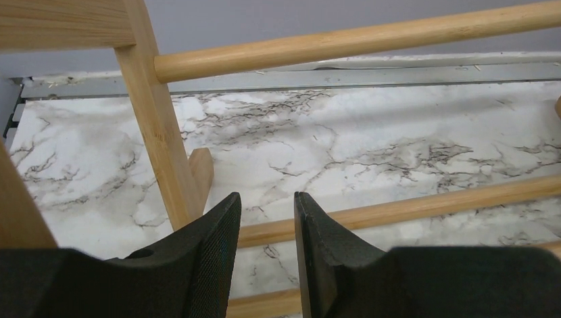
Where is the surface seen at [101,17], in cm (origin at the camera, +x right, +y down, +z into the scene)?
(-6.7, -5.3, 10.9)

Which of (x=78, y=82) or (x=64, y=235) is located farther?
(x=78, y=82)

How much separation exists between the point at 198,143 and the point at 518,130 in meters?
0.30

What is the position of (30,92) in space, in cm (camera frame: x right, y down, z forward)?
(-26.9, -7.2, 31.4)

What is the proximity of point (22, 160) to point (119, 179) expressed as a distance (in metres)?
0.10

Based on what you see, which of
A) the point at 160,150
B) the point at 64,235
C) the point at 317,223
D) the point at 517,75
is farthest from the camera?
the point at 517,75

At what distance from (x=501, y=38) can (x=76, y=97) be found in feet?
1.45

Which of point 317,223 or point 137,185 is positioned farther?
point 137,185

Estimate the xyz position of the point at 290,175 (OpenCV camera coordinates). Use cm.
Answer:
(0.9, 1.5, 26.3)

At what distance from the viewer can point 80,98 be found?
30.4 cm

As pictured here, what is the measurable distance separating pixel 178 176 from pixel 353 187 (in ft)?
0.51

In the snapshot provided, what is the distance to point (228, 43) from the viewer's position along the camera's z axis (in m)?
0.30

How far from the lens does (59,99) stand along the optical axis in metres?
0.30

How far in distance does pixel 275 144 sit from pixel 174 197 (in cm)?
13.3

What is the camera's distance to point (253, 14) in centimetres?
26.2

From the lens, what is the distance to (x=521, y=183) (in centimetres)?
23.6

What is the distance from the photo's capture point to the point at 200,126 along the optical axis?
0.28 metres

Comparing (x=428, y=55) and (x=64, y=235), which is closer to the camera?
(x=64, y=235)

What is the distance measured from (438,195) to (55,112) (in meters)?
0.37

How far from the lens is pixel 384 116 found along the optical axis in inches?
11.11

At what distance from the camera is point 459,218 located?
243 millimetres

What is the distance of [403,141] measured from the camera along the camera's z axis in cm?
27.2

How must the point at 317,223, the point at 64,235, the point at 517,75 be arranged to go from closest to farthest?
1. the point at 317,223
2. the point at 64,235
3. the point at 517,75
